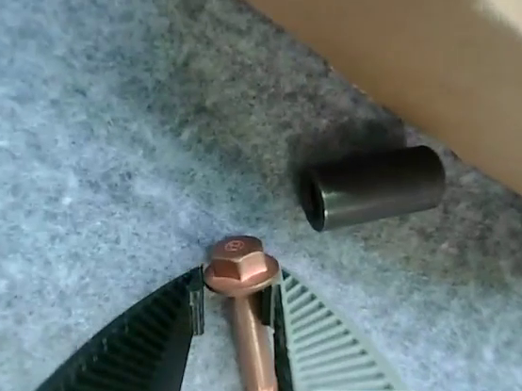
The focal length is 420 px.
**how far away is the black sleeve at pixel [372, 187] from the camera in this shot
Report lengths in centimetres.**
About 10.7 cm.

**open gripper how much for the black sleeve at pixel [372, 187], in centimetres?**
About 1.8 cm.

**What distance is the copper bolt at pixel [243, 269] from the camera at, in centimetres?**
About 10.7 cm.

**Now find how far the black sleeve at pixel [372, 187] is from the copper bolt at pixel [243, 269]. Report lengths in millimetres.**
About 38 mm.

